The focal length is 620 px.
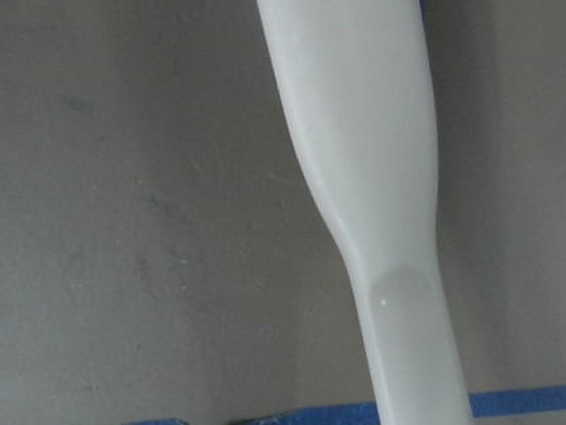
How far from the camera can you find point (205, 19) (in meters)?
0.200

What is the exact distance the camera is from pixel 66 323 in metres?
0.215

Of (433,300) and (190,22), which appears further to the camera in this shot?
(190,22)

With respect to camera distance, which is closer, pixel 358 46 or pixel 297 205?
pixel 358 46

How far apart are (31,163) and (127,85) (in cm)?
3.9

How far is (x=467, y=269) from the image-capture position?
0.211 meters

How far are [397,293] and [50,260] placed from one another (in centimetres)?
12.0

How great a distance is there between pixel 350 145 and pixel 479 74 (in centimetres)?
7.5

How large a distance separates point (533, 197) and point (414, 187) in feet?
0.253

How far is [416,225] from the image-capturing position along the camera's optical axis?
15.2cm

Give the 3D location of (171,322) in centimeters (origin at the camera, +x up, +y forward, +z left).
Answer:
(-3.7, 21.5, 3.8)

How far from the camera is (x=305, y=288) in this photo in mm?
213

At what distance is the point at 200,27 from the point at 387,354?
4.58 inches

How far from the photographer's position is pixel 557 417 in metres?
0.220

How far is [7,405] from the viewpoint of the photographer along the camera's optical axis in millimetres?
219

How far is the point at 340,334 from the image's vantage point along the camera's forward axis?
0.705 feet

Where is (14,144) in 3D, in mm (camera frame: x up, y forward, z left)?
(21, 206, 84)

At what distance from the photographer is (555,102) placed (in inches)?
7.98

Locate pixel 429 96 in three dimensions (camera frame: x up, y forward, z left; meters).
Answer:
(0.029, 0.154, -0.036)

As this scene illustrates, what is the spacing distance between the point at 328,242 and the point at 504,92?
7.6 centimetres

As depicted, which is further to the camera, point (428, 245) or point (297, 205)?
point (297, 205)
